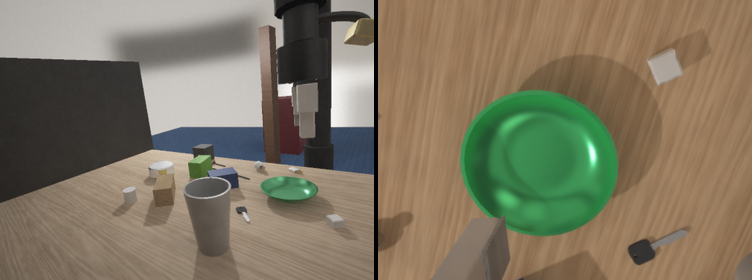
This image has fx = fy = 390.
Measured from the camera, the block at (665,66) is 26.8 cm away.
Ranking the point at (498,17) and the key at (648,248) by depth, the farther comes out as the key at (648,248).
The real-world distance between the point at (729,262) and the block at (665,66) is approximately 18.9 cm.
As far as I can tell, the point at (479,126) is 29.1 cm from the camera.
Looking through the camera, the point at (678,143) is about 30.0 cm away.
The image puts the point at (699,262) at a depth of 33.2 cm.
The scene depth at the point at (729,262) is 33.0 cm.
